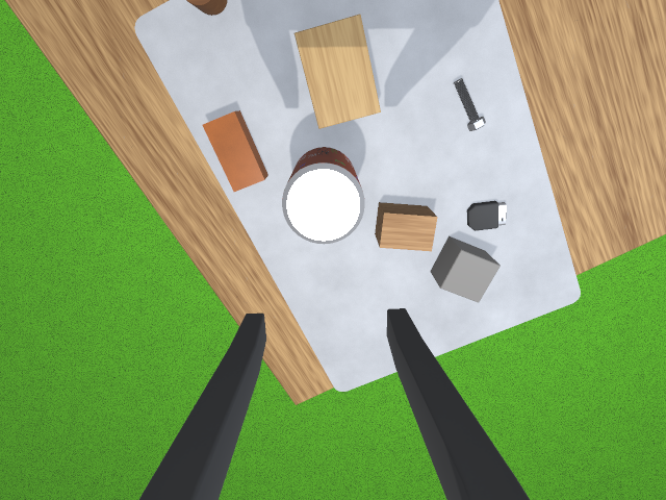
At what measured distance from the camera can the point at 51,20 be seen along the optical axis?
38.7 cm

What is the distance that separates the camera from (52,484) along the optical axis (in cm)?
169.8

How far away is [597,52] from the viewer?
403 mm

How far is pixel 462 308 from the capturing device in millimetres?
496

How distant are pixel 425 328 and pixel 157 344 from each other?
124.6cm

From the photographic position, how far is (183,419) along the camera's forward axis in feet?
5.227

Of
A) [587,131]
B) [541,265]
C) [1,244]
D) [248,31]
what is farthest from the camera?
[1,244]

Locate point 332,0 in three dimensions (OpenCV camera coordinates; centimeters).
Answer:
(0.0, -23.1, 38.4)

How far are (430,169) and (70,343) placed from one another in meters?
1.523

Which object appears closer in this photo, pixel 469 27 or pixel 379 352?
pixel 469 27

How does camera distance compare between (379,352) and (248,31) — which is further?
(379,352)

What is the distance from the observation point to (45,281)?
4.557ft

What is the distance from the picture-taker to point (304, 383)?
0.531 meters

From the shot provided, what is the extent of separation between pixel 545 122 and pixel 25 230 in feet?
4.948

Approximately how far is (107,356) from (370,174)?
4.703ft

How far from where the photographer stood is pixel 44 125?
1219 millimetres

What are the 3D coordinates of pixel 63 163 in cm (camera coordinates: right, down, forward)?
(-81.8, -26.4, 125.7)
